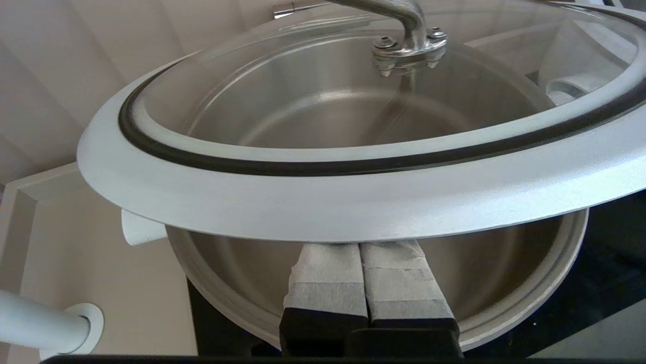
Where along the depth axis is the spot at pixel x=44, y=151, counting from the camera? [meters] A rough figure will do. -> approximately 0.41 meters
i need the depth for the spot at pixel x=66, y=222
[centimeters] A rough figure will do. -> approximately 38 centimeters
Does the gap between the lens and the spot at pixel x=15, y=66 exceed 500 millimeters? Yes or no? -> no
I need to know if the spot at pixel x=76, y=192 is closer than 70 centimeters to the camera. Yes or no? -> yes
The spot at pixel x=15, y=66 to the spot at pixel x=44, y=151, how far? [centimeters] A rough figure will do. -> approximately 11 centimeters
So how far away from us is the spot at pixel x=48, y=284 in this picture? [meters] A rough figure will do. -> approximately 0.34 meters
